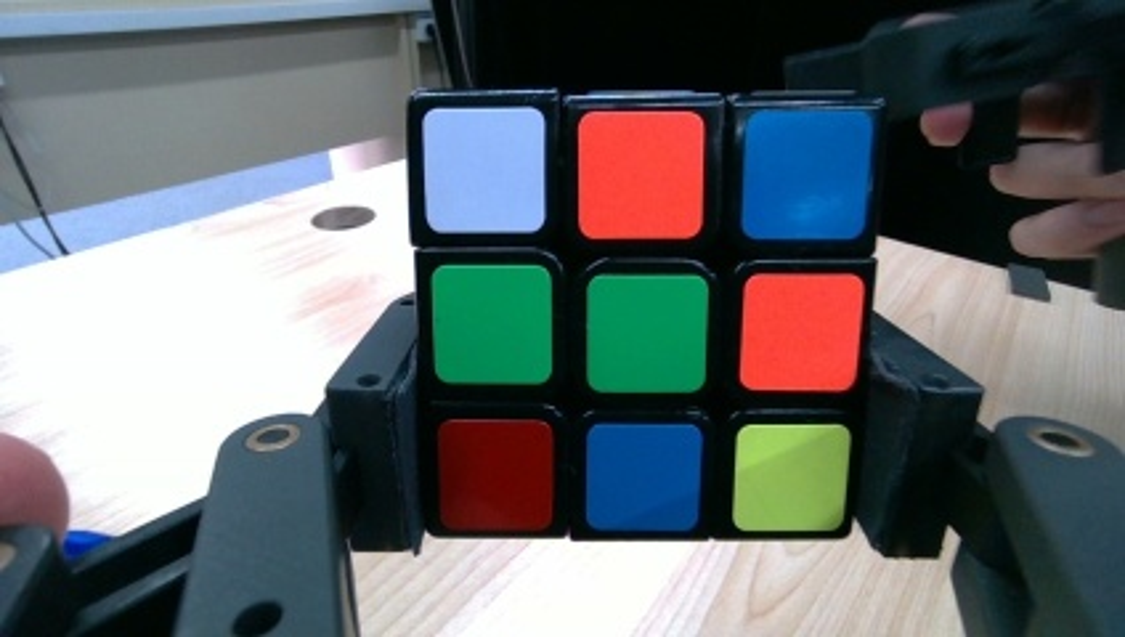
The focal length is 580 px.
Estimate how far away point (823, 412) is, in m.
0.078
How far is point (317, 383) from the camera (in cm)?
28.3
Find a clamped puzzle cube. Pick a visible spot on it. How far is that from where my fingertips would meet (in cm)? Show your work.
Where the fingertips would meet: pixel (613, 328), depth ≈ 11.2 cm
Clamped puzzle cube: pixel (643, 224), depth ≈ 7.4 cm
Forward = object depth - fingertip depth = 7.4 - 11.2 = -3.8 cm
Right of the fingertips ≈ 0.1 cm
Down from the fingertips ≈ -1.4 cm
Straight-line distance = √(forward² + right² + down²) = √((-3.8)² + 0.1² + (-1.4)²) = 4.1 cm
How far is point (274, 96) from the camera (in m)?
1.556
